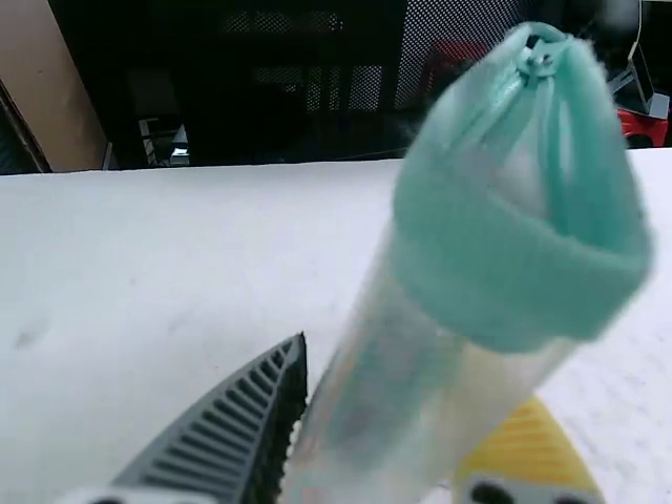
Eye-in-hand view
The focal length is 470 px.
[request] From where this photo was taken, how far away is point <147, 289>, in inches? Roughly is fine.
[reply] Approximately 13 inches.
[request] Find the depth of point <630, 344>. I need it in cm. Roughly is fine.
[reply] Close to 32 centimetres.
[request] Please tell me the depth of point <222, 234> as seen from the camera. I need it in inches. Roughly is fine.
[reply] Roughly 15 inches from the viewpoint.
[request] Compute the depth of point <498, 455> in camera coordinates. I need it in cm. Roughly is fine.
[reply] The depth is 9 centimetres.
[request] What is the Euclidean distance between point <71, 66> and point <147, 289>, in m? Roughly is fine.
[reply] Straight line: 1.06 metres.
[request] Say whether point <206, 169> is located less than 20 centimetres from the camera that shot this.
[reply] No
